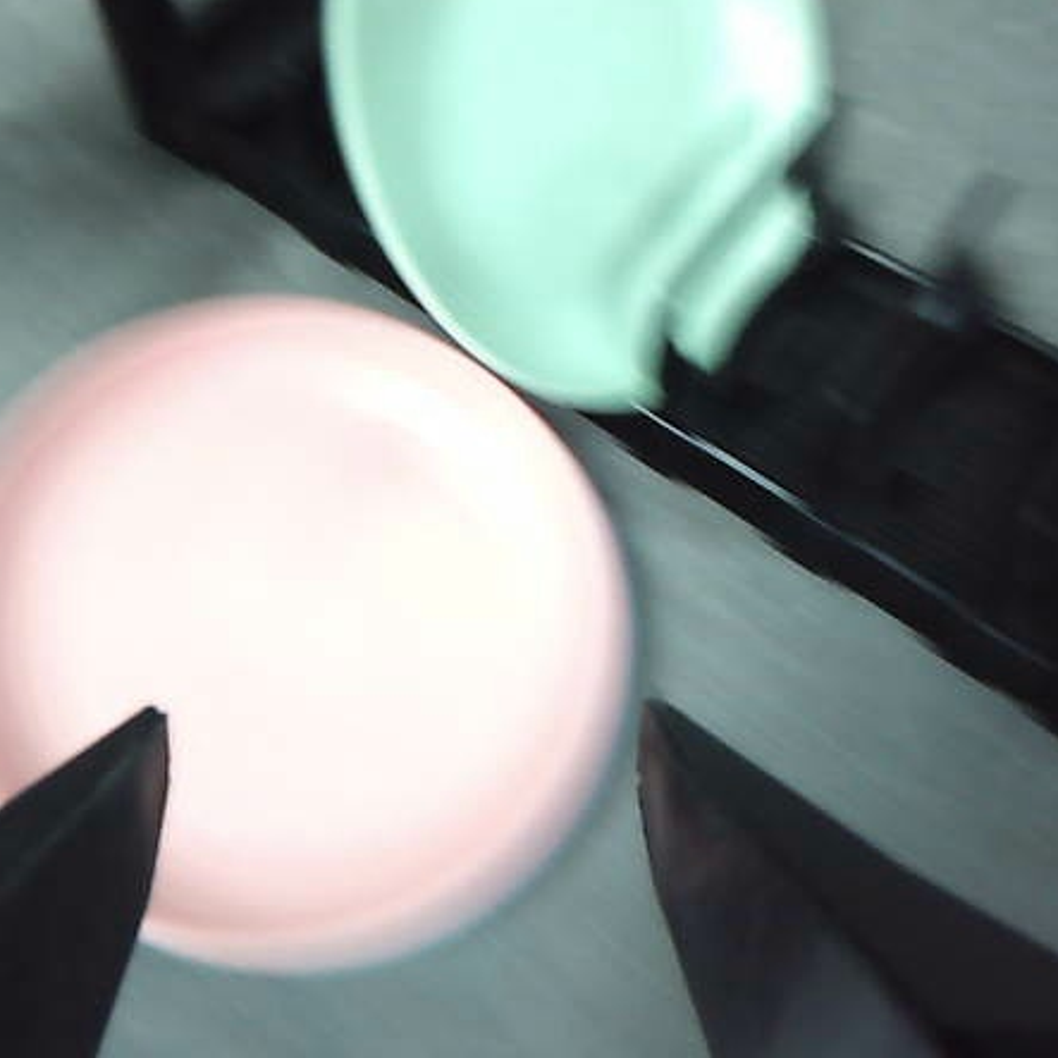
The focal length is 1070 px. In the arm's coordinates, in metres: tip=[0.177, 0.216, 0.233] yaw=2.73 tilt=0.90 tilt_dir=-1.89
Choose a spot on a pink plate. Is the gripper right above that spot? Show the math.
Pink plate: at (287, 629)
Going straight down, the gripper lands at: (477, 959)
Gap right in the picture ≈ -0.058 m
Gap up in the picture ≈ 0.096 m
Picture right, in the arm's axes = (cos(yaw), sin(yaw)) = (cos(2.73), sin(2.73)) = (-0.916, 0.400)
Picture up, in the arm's axes = (-sin(yaw), cos(yaw)) = (-0.400, -0.916)
Move = gap right × picture right + gap up × picture up = -0.058 × (-0.916, 0.400) + 0.096 × (-0.400, -0.916) = (0.015, -0.111) m
Goal = tip + move = (0.177, 0.216) + (0.015, -0.111) = (0.192, 0.105) m
Length of the move = √(0.015² + (-0.111)²) = 0.112 m
Lined up (within 0.02 m)? 0.112 ≥ 0.02, so no
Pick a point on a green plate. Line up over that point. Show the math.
Green plate: at (576, 130)
Going straight down, the gripper lands at: (477, 959)
Gap right in the picture ≈ 0.042 m
Gap up in the picture ≈ 0.246 m
Picture right, in the arm's axes = (cos(yaw), sin(yaw)) = (cos(2.73), sin(2.73)) = (-0.916, 0.400)
Picture up, in the arm's axes = (-sin(yaw), cos(yaw)) = (-0.400, -0.916)
Move = gap right × picture right + gap up × picture up = 0.042 × (-0.916, 0.400) + 0.246 × (-0.400, -0.916) = (-0.137, -0.209) m
Goal = tip + move = (0.177, 0.216) + (-0.137, -0.209) = (0.040, 0.007) m
Length of the move = √((-0.137)² + (-0.209)²) = 0.250 m
Already lined up (within 0.02 m)? 0.250 ≥ 0.02, so no
